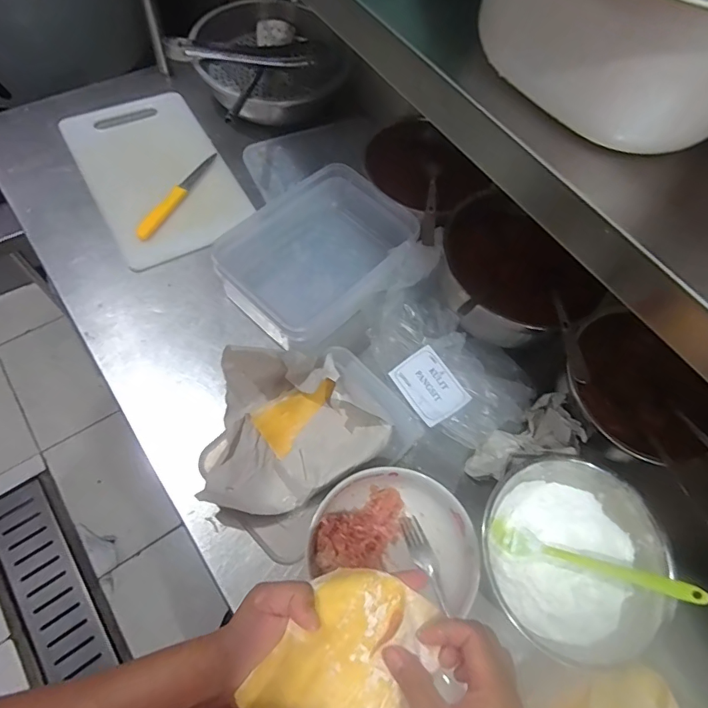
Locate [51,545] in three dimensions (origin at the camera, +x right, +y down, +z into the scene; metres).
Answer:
(-0.783, 0.495, 1.208)

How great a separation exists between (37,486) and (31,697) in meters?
1.16

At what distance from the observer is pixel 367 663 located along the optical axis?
323 mm

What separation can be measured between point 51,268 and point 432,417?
545 millimetres

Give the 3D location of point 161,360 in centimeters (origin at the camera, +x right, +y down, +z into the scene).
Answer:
(-24.7, 0.8, 59.9)

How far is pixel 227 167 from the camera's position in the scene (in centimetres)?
72.9

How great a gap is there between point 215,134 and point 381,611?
2.370ft

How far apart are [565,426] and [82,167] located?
2.516 feet

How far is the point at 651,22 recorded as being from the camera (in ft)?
0.68

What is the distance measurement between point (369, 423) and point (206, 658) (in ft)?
0.96

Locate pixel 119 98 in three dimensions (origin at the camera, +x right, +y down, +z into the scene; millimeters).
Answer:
(-386, -420, 768)

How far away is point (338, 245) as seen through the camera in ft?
2.14

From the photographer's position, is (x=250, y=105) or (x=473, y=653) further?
(x=250, y=105)

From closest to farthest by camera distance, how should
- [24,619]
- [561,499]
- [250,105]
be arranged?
[561,499], [250,105], [24,619]

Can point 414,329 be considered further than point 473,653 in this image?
Yes

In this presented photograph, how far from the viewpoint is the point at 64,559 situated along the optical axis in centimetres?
120.0

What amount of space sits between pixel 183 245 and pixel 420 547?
0.50 m

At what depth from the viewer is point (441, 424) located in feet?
1.84

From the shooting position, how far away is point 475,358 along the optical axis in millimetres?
610

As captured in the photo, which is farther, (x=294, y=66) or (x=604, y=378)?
(x=294, y=66)

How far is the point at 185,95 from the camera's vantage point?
790mm

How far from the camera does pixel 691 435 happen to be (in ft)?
1.61

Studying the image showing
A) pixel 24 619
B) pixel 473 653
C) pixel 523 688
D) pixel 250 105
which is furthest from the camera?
pixel 24 619
